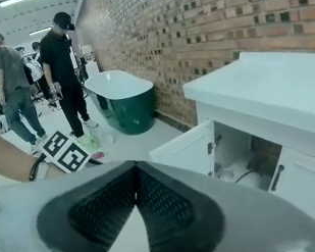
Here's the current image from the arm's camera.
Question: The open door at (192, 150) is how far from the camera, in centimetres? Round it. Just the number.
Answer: 61

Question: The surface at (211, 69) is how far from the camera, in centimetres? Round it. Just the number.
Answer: 102

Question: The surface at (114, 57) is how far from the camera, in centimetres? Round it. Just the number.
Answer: 244

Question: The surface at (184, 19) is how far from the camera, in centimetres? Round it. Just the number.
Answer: 96

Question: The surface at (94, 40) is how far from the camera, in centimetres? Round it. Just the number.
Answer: 307

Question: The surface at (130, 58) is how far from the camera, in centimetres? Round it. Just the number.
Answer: 195

